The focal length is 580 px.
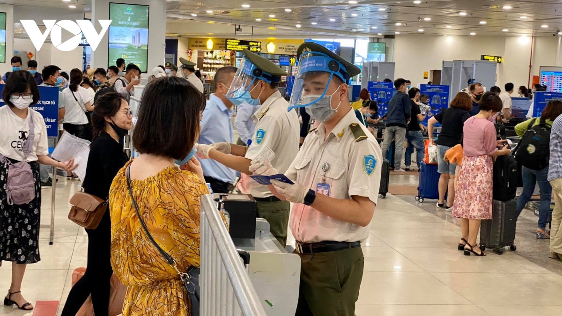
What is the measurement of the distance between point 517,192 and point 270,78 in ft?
25.4

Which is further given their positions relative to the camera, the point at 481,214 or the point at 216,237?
the point at 481,214

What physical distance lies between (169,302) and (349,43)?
32.9m

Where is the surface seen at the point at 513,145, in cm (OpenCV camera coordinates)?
(344, -19, 862)

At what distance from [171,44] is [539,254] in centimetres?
3136

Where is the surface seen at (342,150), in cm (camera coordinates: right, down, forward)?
(25, -3, 236)

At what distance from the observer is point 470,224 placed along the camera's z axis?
239 inches

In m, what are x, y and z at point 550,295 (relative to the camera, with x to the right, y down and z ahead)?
(2.31, 1.18, 5.00)

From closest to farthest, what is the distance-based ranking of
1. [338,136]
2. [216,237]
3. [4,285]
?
[216,237], [338,136], [4,285]

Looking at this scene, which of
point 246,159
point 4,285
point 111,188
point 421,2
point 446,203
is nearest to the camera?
point 111,188

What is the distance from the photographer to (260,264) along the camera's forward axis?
6.88 feet

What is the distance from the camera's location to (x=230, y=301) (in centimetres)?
125

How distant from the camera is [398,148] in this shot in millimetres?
11453

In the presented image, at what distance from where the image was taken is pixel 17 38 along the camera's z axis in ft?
81.4

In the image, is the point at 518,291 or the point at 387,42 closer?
the point at 518,291

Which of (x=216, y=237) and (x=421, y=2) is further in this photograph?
(x=421, y=2)

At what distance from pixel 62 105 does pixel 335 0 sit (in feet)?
33.8

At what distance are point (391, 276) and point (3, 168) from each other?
3352 millimetres

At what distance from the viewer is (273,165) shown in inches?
132

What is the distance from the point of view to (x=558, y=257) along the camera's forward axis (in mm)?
6113

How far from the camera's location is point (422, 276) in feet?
17.6

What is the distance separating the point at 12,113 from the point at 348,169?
9.11 ft

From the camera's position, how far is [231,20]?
25688 millimetres
